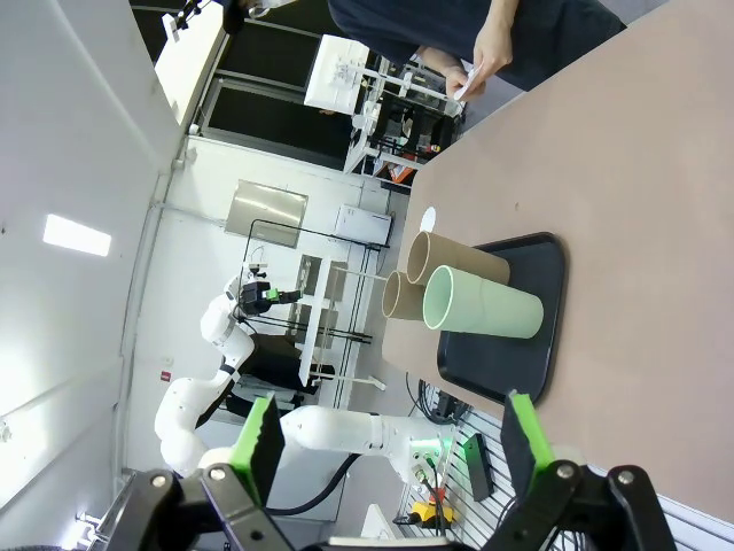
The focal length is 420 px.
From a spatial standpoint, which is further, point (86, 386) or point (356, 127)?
point (356, 127)

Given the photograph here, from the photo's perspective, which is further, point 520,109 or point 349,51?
point 349,51

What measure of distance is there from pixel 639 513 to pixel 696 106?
0.479 meters

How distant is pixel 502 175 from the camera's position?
0.753 m

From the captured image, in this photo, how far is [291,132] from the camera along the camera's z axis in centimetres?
459.3

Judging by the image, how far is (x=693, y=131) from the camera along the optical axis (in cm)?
33.7

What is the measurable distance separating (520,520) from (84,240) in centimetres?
322.9

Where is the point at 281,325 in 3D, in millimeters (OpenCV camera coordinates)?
(-894, 420, 4170)

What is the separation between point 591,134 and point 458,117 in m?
2.856

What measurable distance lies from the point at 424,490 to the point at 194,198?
408.2 cm

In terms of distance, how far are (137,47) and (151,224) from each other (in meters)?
1.955

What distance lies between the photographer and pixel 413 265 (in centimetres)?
69.6

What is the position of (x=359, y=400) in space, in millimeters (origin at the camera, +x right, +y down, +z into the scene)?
(-94, 1183, 4129)

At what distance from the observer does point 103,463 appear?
10.864ft

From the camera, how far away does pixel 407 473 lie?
1008 mm

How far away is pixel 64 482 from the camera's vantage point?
240.3 centimetres

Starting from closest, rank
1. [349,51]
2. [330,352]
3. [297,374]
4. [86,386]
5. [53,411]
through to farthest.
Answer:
[53,411] → [86,386] → [349,51] → [297,374] → [330,352]

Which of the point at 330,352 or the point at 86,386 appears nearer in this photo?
the point at 86,386

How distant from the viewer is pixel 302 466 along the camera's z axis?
13.141ft

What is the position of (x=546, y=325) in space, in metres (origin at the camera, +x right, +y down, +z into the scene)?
(0.252, 0.058, 0.549)

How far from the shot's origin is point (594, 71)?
51.2 cm

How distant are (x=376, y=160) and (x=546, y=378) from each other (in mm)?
3441

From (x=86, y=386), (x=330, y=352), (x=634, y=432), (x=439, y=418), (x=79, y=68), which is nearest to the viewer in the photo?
(x=634, y=432)
